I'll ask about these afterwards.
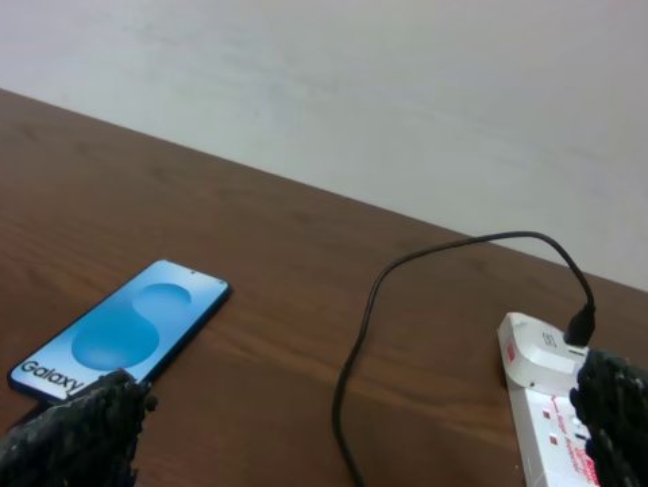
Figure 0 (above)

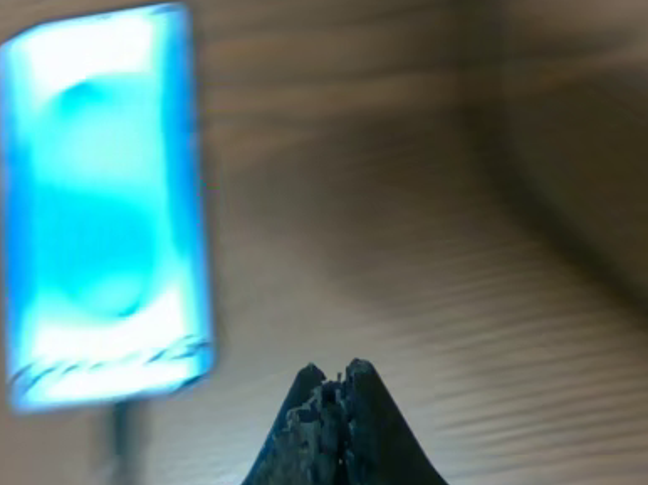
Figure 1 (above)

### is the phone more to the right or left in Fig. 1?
Left

